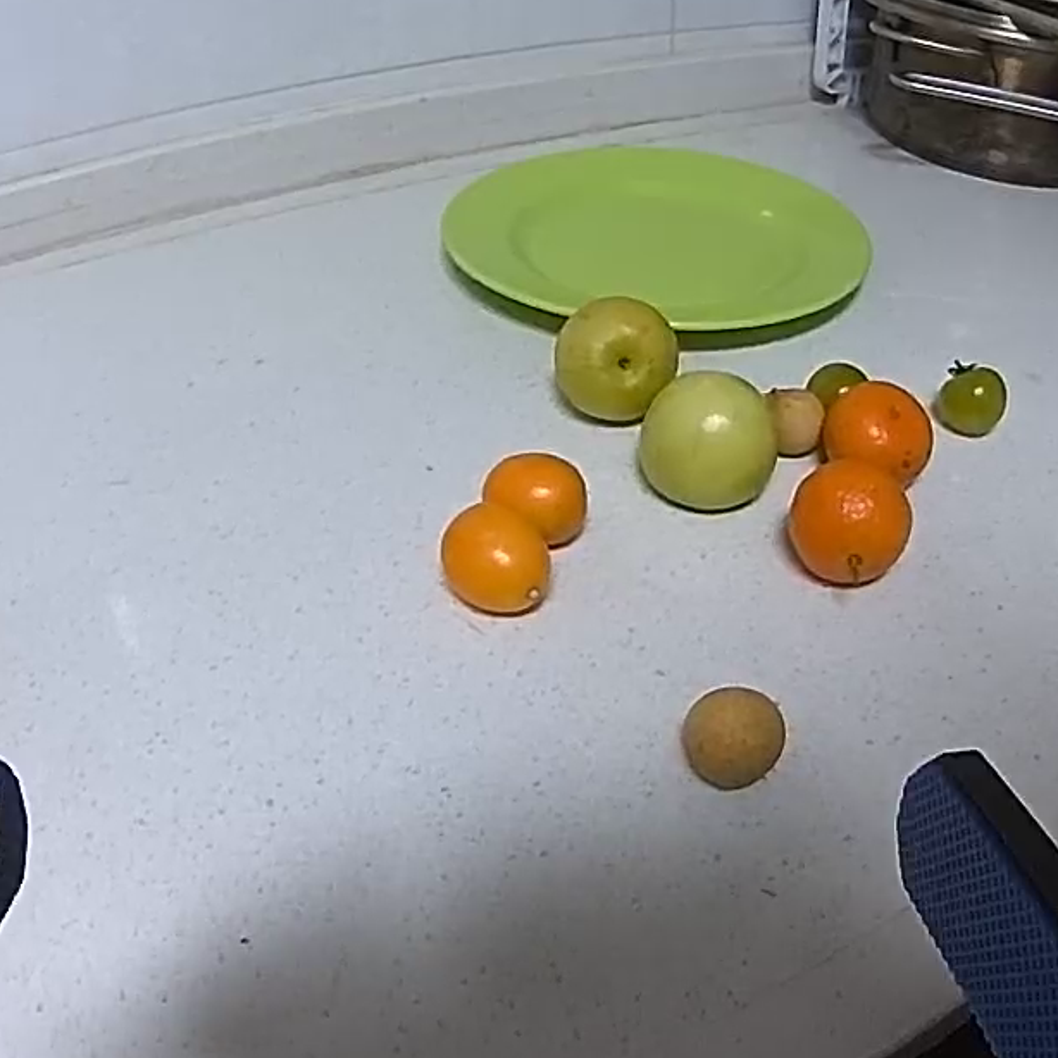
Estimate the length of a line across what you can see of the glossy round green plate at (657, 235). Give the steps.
Real size ≈ 22.4 cm
Edges: (442, 216), (871, 266)
Apparent size = sqrt((871 - 442)^2 + (266 - 216)^2) = 432 px
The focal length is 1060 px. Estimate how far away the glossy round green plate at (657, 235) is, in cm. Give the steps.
Depth = focal length * real size / apparent size = 1060 * 22.4 / 432 = 55.0 cm
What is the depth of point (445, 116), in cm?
66.3
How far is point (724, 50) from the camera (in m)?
0.73
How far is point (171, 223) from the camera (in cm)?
61.5
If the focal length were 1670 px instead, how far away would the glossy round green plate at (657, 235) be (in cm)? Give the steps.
Depth = focal length * real size / apparent size = 1670 * 22.4 / 432 = 86.6 cm
